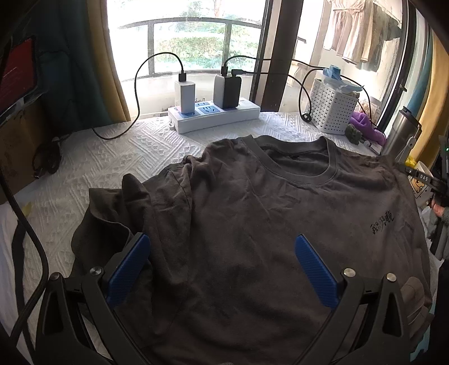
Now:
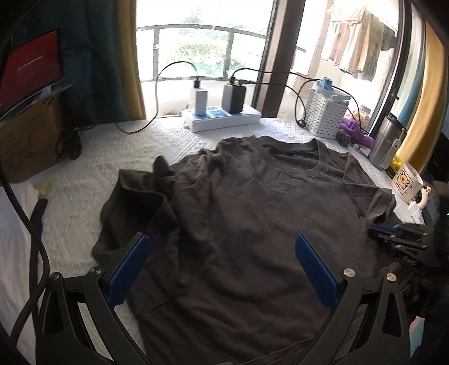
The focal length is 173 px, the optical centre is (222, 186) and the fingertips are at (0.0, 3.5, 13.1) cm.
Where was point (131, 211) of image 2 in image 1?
[102, 240]
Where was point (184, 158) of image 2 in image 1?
[164, 169]
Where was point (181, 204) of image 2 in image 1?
[153, 237]
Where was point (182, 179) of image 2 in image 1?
[159, 198]
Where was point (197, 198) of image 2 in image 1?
[176, 226]
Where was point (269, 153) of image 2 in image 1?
[269, 157]
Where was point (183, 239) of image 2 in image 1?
[157, 281]
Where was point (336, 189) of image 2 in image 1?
[348, 199]
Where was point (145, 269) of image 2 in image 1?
[120, 311]
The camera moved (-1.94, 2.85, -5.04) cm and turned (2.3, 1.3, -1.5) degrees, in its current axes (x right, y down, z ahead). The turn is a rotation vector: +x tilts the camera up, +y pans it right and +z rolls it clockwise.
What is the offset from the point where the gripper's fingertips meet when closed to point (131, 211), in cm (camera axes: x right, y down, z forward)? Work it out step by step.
Same point in image 1: (102, 240)
Lens distortion: too large to triangulate
Estimated depth ≈ 18.3 cm
Right of the camera ≈ -10.9 cm
Down from the camera ≈ 3.0 cm
From the fingertips = (right, down, depth) - fingertips = (-10.9, 3.0, 18.3) - (0.0, 3.5, 13.1) = (-10.9, -0.5, 5.2) cm
If I closed now, would that point be between the fingertips? no
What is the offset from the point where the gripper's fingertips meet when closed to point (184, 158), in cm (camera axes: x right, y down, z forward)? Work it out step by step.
Same point in image 1: (164, 169)
Lens distortion: small
Without the rotation = (164, 169) rotated by (-2.3, -1.3, 1.5) degrees = (160, 174)
Disparity in x = 160 - 184 = -24 px
Pixels from centre = 160 - 222 = -62 px
Depth = (focal length * move right - pixels from centre * move ahead) / disparity = (173 * (-1.94) - (-62) * (-5.04)) / (-24) = (-335.62 - 312.48) / (-24) = -648.1 / (-24) = 27.0 cm
Right of the camera ≈ -6.2 cm
Down from the camera ≈ -4.4 cm
From the fingertips = (right, down, depth) - fingertips = (-6.2, -4.4, 27.0) - (0.0, 3.5, 13.1) = (-6.2, -7.9, 13.9) cm
If I closed now, would that point be between the fingertips? no
